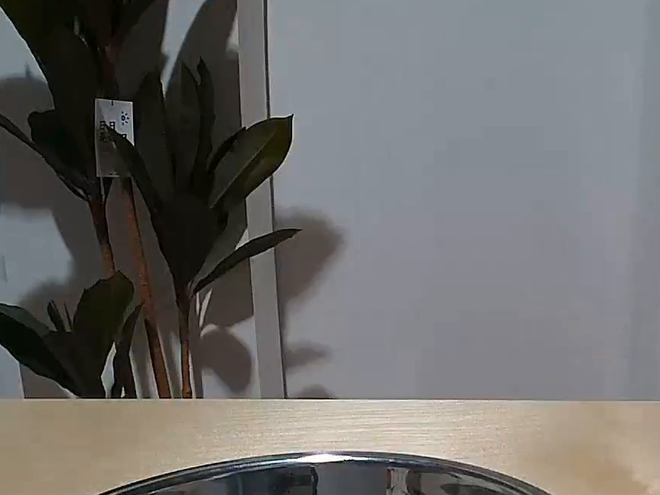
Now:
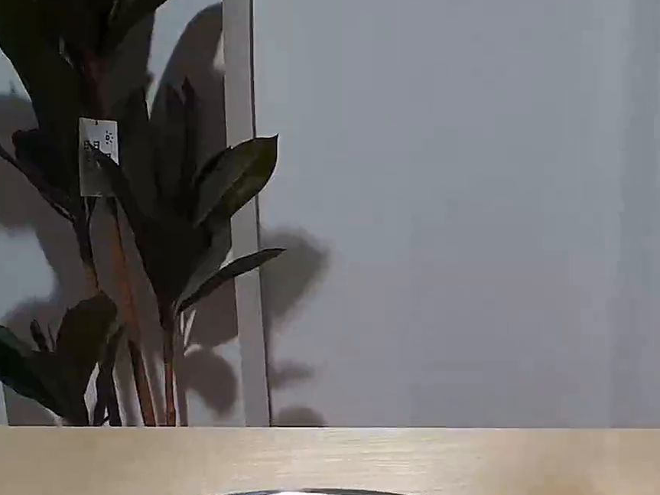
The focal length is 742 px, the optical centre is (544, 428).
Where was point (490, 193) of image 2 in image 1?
[505, 174]
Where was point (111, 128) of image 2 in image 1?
[127, 108]
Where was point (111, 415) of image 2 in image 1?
[128, 394]
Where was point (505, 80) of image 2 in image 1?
[520, 60]
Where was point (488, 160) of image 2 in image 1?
[502, 140]
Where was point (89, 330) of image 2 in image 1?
[106, 310]
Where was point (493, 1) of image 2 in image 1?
out of view
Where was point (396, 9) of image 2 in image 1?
out of view
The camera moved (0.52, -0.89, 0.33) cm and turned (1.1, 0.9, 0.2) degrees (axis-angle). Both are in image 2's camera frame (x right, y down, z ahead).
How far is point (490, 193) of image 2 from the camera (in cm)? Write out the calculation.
Same point in image 1: (505, 174)
Lens distortion: small
With the camera's turn undone = (505, 174) rotated by (-1.1, -0.9, -0.2) degrees = (493, 190)
Parallax in x = 493 − 490 = 3 px, too small to triangulate
Depth by eye ≈ 158.3 cm
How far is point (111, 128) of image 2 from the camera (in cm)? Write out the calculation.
Same point in image 1: (127, 108)
Lens distortion: too large to triangulate
Depth by eye ≈ 116.3 cm
